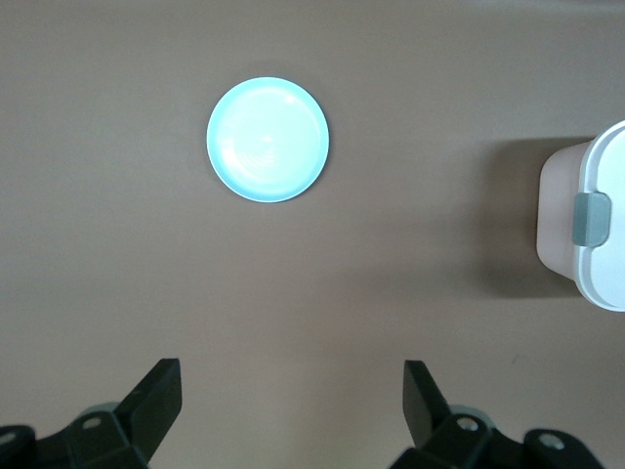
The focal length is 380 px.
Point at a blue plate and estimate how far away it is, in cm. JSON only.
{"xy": [267, 140], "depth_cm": 58.2}
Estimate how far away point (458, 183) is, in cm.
59.8
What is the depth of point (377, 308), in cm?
62.7
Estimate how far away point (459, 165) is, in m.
0.59
